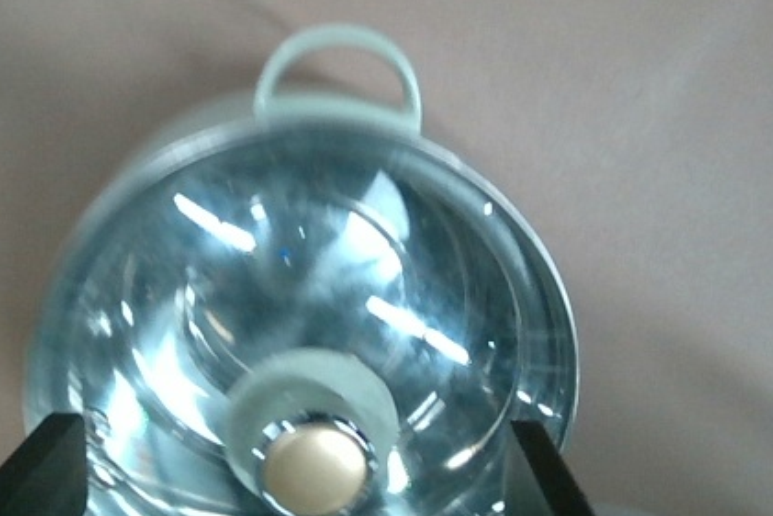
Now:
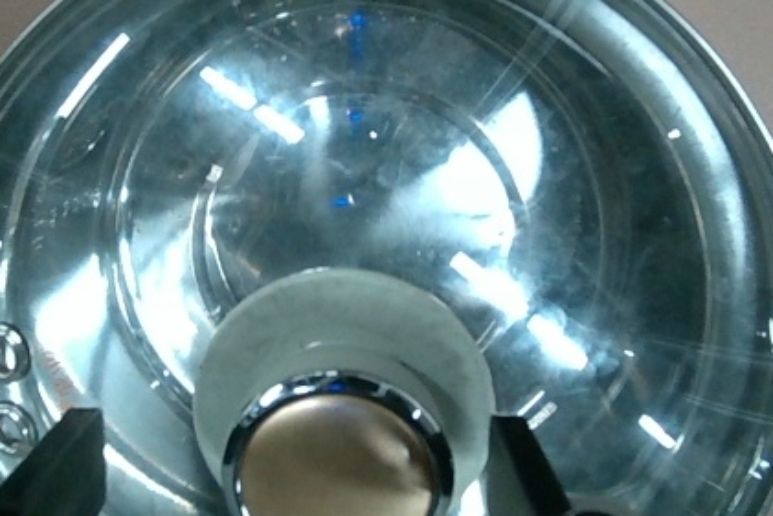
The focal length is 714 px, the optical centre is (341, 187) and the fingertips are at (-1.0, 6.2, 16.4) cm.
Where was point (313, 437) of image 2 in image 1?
[299, 451]
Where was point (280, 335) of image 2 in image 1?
[271, 396]
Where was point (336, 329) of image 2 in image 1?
[299, 389]
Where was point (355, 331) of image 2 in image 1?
[310, 389]
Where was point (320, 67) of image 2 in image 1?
[256, 187]
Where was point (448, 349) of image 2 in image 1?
[363, 390]
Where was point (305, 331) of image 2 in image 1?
[282, 393]
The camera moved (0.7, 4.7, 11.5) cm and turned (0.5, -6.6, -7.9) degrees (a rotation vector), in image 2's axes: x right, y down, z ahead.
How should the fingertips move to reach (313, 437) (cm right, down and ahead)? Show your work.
Match in image 1: (299, 451)
Lens distortion: small, but there's too little parallax to triangulate reliably
Depth by eye ≈ 13.9 cm
Right of the camera = (x − centre x) × depth ÷ focal length = (313 − 341) × 13.9 ÷ 714 = -0.5 cm
Down from the camera = (y − centre y) × depth ÷ focal length = (437 − 187) × 13.9 ÷ 714 = 4.9 cm
Offset = (right, down, depth) − fingertips = (-0.5, 4.9, 13.9) − (-1.0, 6.2, 16.4) = (0.5, -1.3, -2.5) cm
Would closing now pinch that exact spot? maybe
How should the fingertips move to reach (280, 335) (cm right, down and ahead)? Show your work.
Match in image 1: (271, 396)
Lens distortion: small
Without the rotation = (271, 396) rotated by (-0.5, 6.6, 7.9) degrees = (325, 395)
Disparity in y = 395 − 335 = 60 px
Pixels from centre = 395 − 187 = 208 px
Depth = (focal length × move down − pixels from centre × move ahead) ÷ disparity = (714 × 4.7 − 208 × 11.5) ÷ 60 = (3355.8 − 2392) ÷ 60 = 963.8 ÷ 60 = 16.1 cm
Right of the camera = (x − centre x) × depth ÷ focal length = (280 − 341) × 16.1 ÷ 714 = -1.4 cm
Down from the camera = (y − centre y) × depth ÷ focal length = (335 − 187) × 16.1 ÷ 714 = 3.3 cm
Offset = (right, down, depth) − fingertips = (-1.4, 3.3, 16.1) − (-1.0, 6.2, 16.4) = (-0.4, -2.9, -0.3) cm
Would closing now pinch that exact spot? no
